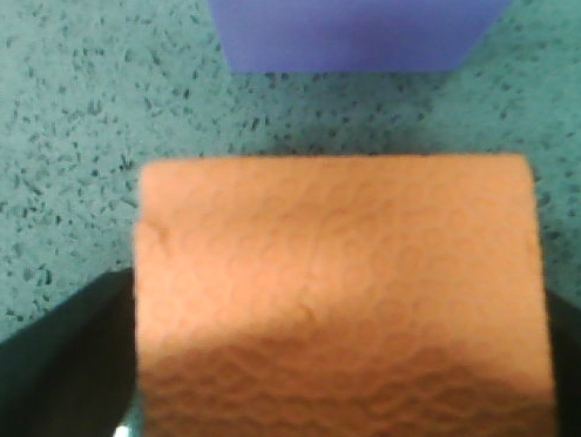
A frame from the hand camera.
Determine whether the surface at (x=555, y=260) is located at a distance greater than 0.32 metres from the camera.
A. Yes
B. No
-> B.
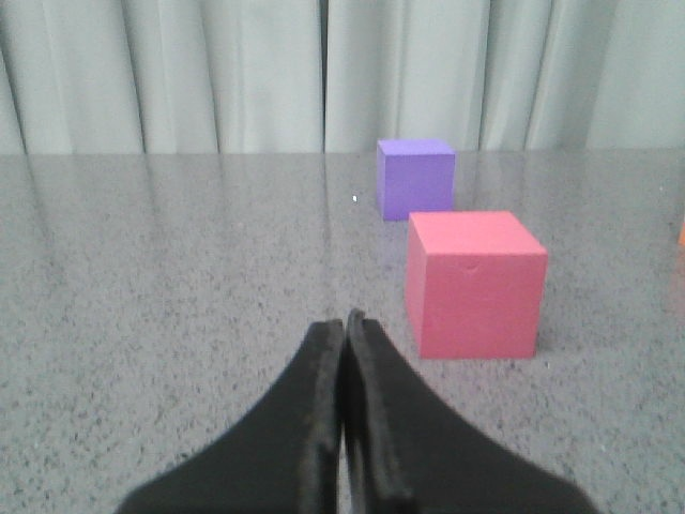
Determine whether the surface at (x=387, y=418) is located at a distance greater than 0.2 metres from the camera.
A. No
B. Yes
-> A.
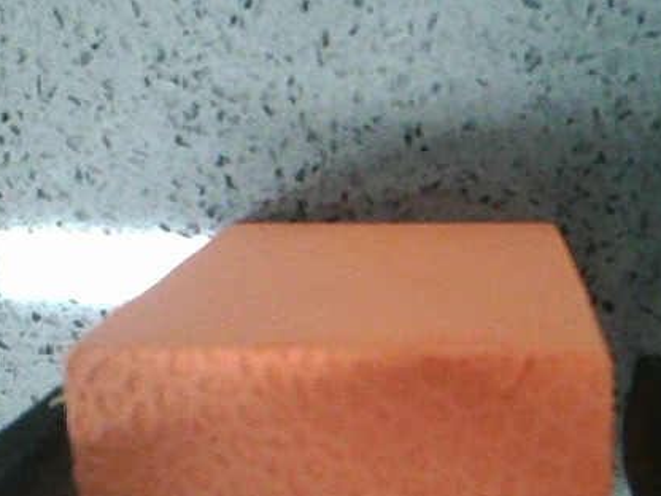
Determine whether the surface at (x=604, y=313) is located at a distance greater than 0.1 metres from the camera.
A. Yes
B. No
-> A.
